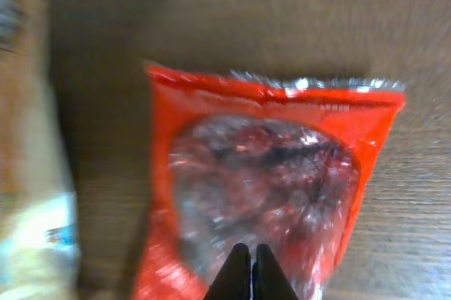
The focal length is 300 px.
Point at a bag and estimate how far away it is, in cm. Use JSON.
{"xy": [268, 144], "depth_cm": 14.5}
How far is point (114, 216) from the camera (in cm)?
17.2
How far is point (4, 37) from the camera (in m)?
0.119
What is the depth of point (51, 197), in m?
0.150
